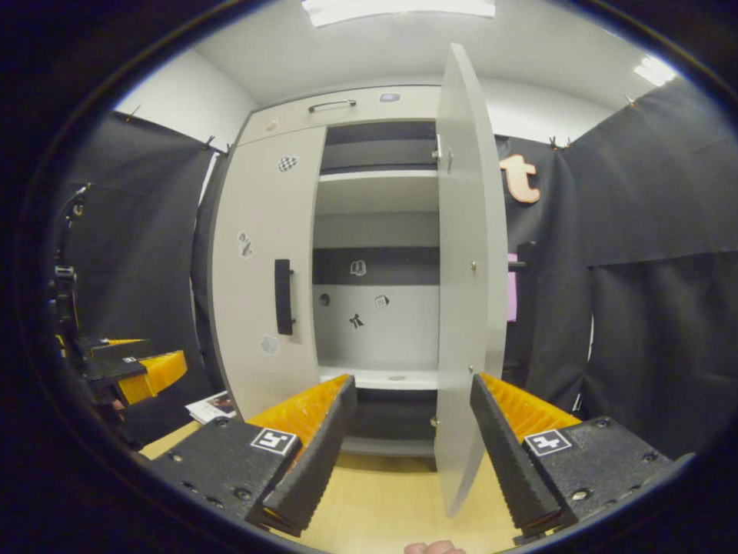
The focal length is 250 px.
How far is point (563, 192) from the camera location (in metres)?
0.809

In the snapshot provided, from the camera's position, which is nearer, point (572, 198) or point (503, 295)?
point (503, 295)

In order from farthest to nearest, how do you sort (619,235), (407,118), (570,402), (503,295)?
(570,402) → (619,235) → (407,118) → (503,295)

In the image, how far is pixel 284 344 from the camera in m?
0.453

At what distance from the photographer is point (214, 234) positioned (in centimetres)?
47.4

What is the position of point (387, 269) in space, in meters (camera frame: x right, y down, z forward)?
(0.052, -0.024, 0.715)

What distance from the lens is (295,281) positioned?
44.4cm

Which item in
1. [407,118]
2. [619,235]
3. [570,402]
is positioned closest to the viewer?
[407,118]

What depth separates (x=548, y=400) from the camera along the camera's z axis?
0.805 metres

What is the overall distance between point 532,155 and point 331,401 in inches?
51.28

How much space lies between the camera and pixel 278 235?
45.0cm

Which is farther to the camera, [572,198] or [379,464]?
[572,198]

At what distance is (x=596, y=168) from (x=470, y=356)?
113.7cm

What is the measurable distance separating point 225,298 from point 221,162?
3.499 feet

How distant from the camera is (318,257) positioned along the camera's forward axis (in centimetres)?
76.1

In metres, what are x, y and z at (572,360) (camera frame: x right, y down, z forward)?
(0.901, 0.436, 0.772)

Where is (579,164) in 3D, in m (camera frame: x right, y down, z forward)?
(0.942, -0.626, 0.716)

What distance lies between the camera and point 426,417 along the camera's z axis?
52.4 cm

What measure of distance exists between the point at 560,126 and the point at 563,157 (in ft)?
0.854

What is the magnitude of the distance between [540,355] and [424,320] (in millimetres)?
633

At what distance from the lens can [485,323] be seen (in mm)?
155

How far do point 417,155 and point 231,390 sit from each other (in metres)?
0.846

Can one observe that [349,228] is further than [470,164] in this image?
Yes
